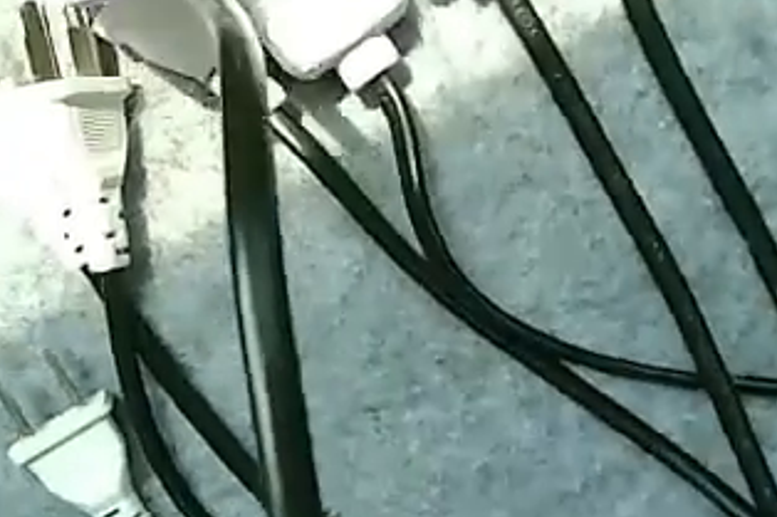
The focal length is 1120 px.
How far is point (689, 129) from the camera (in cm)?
22.1
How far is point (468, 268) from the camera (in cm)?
23.4
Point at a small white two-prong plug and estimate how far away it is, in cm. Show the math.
Position in the image: (75, 453)
Edges: (37, 482), (128, 448)
Size in the image = √((128 − 37)² + (482 − 448)²) = 97 px
Actual size ≈ 2.0 cm
Distance = focal length × actual size ÷ size in the image = 1120 × 2.0 ÷ 97 = 23.1 cm
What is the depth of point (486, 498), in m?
0.24
